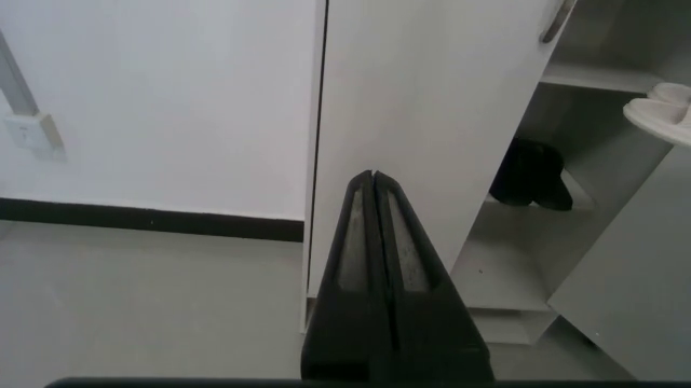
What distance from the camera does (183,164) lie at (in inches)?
28.44

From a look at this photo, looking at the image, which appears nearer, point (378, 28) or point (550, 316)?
point (378, 28)

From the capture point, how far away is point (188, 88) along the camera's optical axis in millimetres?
627

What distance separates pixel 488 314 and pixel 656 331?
0.290m

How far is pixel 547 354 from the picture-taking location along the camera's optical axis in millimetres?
722

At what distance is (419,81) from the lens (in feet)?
1.175

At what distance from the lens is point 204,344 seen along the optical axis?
654mm

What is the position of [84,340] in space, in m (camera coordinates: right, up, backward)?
(-0.476, -0.260, -0.641)

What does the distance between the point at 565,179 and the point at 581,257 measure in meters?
0.137

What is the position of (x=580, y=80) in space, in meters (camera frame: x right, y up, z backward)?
(0.294, 0.148, -0.436)

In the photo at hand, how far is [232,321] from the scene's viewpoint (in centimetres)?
69.0

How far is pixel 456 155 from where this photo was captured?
16.55 inches

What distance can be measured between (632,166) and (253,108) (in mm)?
616

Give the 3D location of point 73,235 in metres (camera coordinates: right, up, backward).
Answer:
(-0.616, -0.084, -0.796)

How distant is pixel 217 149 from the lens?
27.63 inches

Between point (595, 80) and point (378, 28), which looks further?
point (595, 80)

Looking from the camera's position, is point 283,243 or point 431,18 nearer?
point 431,18

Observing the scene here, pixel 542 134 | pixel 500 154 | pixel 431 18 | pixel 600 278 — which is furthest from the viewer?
pixel 542 134

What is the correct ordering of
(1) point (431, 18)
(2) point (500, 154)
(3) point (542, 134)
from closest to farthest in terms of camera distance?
(1) point (431, 18)
(2) point (500, 154)
(3) point (542, 134)

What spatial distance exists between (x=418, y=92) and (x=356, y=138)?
8.2cm

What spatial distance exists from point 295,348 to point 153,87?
0.543m

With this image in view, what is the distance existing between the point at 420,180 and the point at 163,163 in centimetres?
54.5

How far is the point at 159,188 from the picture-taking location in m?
0.758
